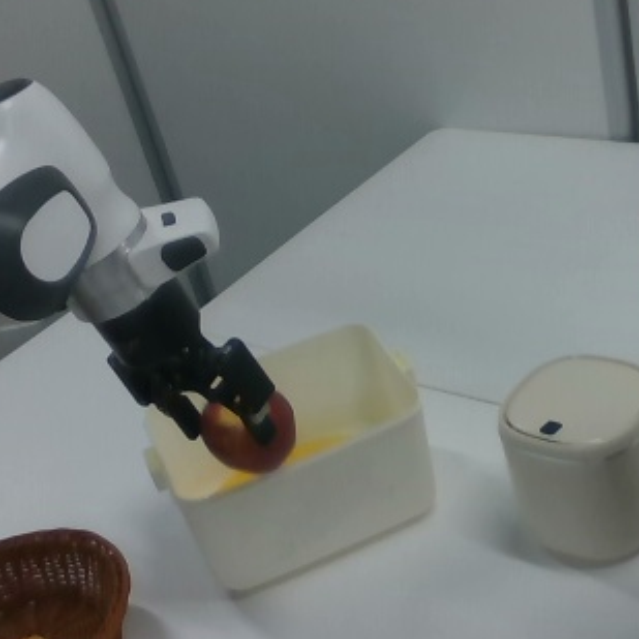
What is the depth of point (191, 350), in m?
0.991
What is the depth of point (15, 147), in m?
0.854
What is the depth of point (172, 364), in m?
1.015
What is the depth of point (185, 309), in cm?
98.5
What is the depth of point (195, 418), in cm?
109.9
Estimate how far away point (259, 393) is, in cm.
100.7
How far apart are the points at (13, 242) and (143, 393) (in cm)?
28.0
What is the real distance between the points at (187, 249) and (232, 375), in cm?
10.7
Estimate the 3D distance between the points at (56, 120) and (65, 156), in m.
0.025
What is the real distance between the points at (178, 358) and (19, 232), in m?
0.212
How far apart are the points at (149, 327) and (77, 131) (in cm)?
15.9
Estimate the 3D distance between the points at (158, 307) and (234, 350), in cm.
6.9
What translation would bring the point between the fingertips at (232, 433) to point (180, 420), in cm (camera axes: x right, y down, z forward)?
-4.6, -1.0, 0.7
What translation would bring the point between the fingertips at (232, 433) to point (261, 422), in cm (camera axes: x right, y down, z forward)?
3.0, -1.1, -4.8
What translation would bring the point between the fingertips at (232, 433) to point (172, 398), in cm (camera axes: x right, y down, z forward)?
-5.2, -3.0, 0.0
